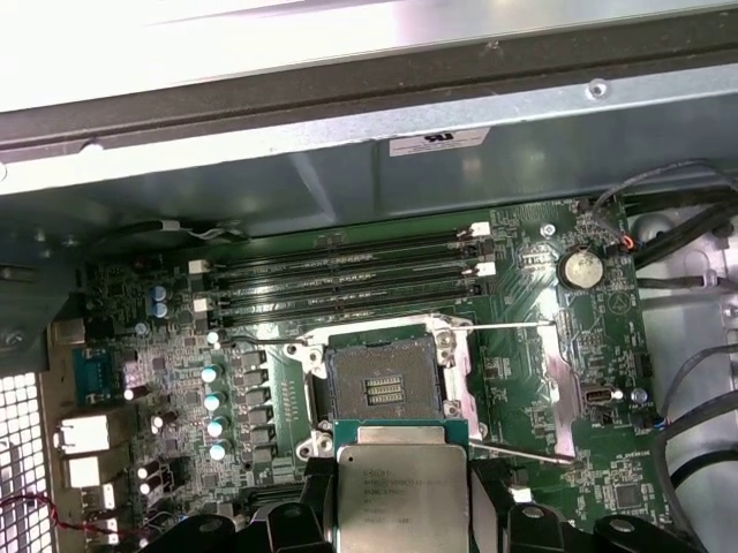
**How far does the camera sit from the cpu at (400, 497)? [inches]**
I'd say 5.5 inches.

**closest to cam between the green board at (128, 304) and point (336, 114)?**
I'd say point (336, 114).

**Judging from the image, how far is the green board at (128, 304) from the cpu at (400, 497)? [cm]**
Looks like 19.0 centimeters.

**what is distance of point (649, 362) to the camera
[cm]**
Close to 23.8 centimeters.

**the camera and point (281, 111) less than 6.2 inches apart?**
yes

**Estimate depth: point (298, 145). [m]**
Its depth is about 0.103 meters.

